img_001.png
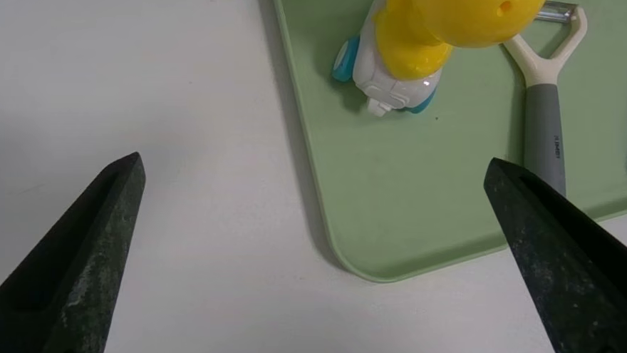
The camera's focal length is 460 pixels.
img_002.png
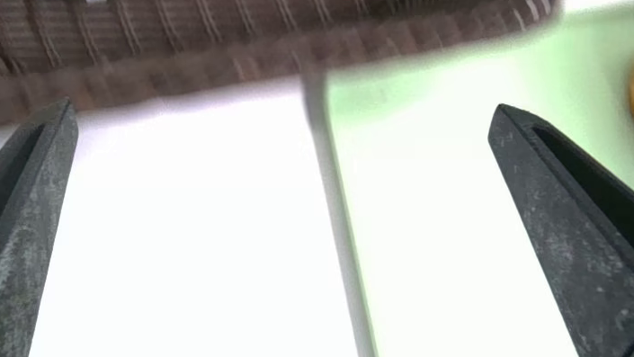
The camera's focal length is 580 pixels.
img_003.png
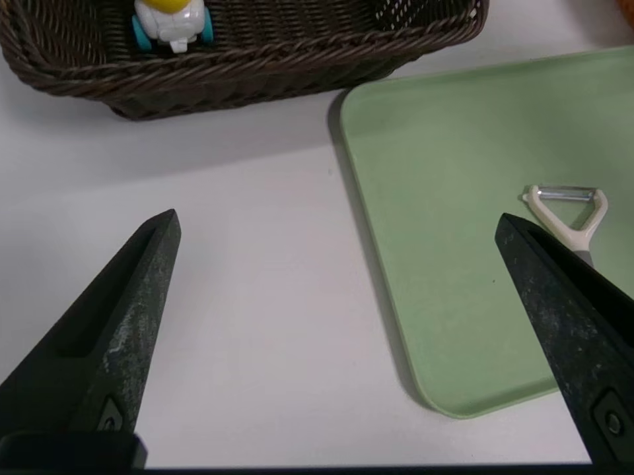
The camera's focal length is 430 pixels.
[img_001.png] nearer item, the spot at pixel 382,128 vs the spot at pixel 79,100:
The spot at pixel 79,100
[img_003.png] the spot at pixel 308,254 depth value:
12.8 inches
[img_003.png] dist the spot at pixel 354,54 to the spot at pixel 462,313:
7.9 inches
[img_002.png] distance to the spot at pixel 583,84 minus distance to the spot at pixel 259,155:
2.2 inches
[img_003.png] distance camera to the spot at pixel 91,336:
3.0 inches
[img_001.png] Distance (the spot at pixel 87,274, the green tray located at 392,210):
8.5 inches
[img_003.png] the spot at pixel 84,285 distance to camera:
11.7 inches
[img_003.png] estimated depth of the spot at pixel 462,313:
12.8 inches
